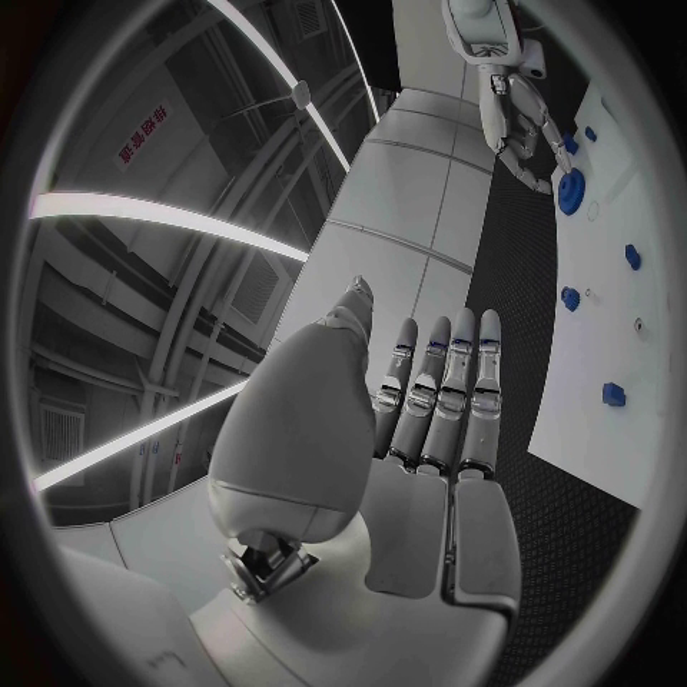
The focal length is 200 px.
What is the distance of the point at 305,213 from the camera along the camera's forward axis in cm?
347.9

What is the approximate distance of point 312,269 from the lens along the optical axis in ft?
4.721

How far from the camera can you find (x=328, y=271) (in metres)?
1.389

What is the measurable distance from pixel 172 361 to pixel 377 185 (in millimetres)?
2522

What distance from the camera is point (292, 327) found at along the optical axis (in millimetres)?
1332

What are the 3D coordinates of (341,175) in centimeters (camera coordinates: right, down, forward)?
(-11.5, -300.4, 369.0)

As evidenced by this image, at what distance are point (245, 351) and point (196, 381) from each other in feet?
3.921

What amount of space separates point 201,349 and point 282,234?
2.049 metres

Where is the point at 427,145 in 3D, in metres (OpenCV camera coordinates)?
(0.747, -1.489, 1.362)

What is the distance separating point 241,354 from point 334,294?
2520 mm

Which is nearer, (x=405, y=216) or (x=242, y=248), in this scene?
(x=405, y=216)

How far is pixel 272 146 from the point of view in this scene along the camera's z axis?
2.094 m

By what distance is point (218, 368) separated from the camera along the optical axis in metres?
2.682

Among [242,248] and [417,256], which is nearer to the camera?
[417,256]

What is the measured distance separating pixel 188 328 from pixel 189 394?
2.270 ft

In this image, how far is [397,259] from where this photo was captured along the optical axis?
48.63 inches

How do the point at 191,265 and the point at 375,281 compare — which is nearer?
the point at 375,281

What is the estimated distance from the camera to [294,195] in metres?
3.028

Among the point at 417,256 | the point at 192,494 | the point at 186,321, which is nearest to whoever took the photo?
the point at 192,494

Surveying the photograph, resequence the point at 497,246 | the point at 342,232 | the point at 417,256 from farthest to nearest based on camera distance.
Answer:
the point at 342,232
the point at 417,256
the point at 497,246

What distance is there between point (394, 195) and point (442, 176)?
1.432ft

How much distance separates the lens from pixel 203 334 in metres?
2.244

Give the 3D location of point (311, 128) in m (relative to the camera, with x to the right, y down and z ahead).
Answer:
(-0.546, -2.704, 2.294)
